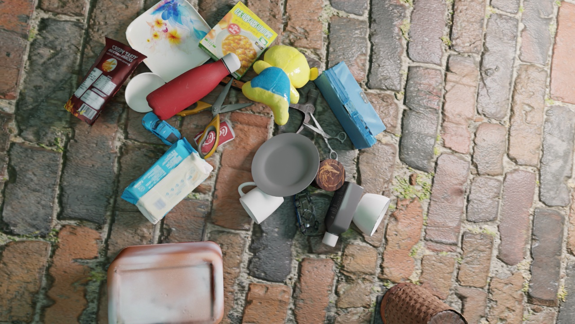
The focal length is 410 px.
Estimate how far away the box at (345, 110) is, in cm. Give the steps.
Edges: (328, 68), (374, 143)
Actual size ≈ 23.6 cm
Apparent size = √((374 − 328)² + (143 − 68)²) = 88 px
Depth = focal length × actual size / apparent size = 410 × 23.6 / 88 = 110.0 cm
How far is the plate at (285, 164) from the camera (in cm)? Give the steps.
Edges: (251, 164), (319, 164)
Actual size ≈ 17.1 cm
Apparent size = 319 − 251 = 68 px
Depth = focal length × actual size / apparent size = 410 × 17.1 / 68 = 103.1 cm
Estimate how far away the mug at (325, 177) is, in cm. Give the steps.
Edges: (336, 160), (324, 190)
Actual size ≈ 8.5 cm
Apparent size = √((336 − 324)² + (190 − 160)²) = 32 px
Depth = focal length × actual size / apparent size = 410 × 8.5 / 32 = 108.9 cm
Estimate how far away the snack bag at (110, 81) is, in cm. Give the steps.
Edges: (127, 45), (82, 120)
Actual size ≈ 20.7 cm
Apparent size = √((127 − 82)² + (120 − 45)²) = 87 px
Depth = focal length × actual size / apparent size = 410 × 20.7 / 87 = 97.6 cm
